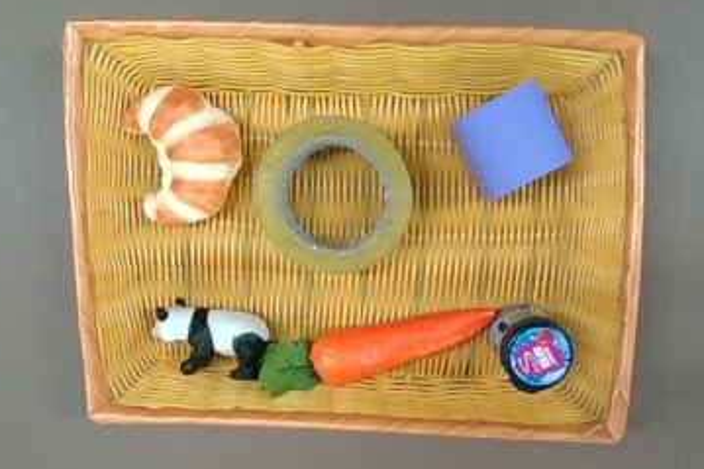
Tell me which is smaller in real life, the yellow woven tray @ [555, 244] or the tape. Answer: The tape
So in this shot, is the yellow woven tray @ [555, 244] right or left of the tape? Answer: Right
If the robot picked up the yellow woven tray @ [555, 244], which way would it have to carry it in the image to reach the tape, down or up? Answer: Up
